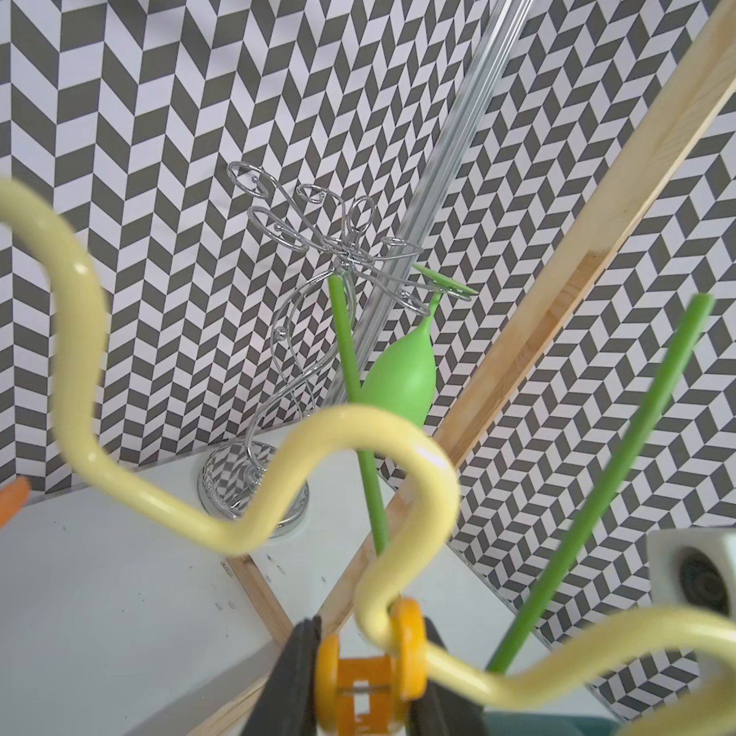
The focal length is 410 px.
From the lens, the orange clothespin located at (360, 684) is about eight centimetres away.
